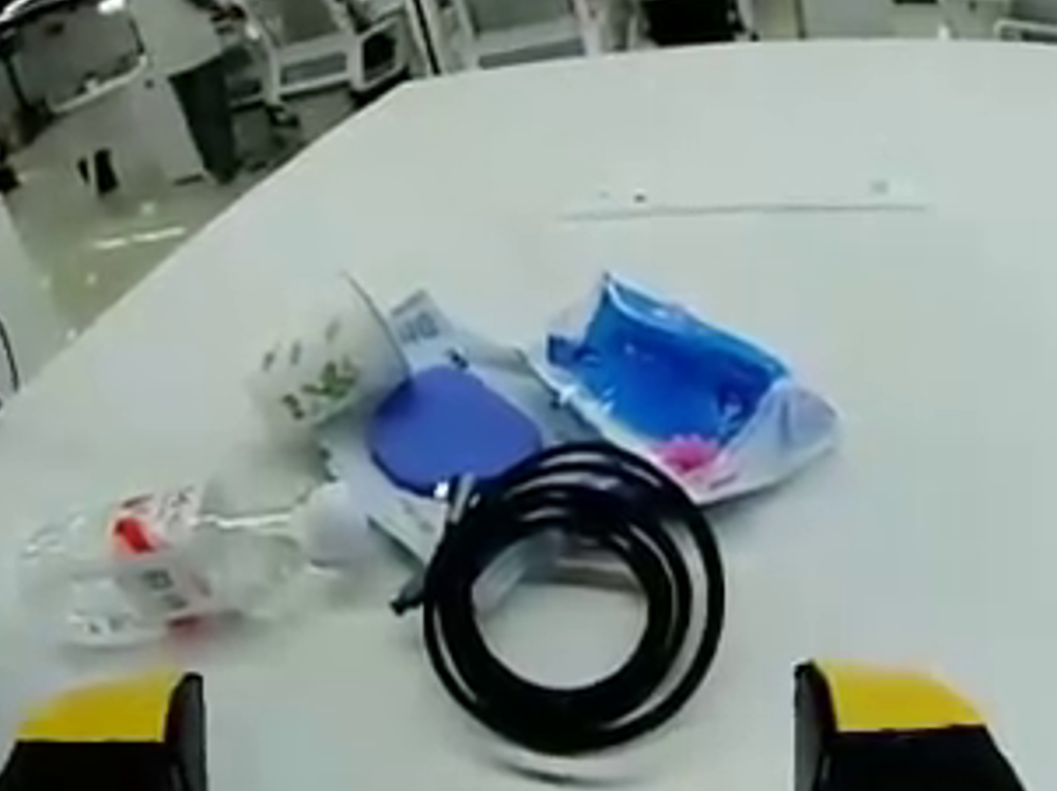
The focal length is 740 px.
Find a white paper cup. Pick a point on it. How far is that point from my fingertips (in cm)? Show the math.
Where the fingertips would meet: pixel (556, 668), depth ~ 12.8 cm
White paper cup: pixel (337, 362), depth ~ 38.0 cm
Ahead = object depth - fingertip depth = 38.0 - 12.8 = 25.2 cm
Right of the fingertips ~ -9.3 cm
Down from the fingertips ~ -5.7 cm
Distance = sqrt(ahead**2 + right**2 + down**2) = sqrt(25.2**2 + (-9.3)**2 + (-5.7)**2) = 27.5 cm
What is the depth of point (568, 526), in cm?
28.6
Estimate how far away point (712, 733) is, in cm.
22.4
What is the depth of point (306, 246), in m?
0.675
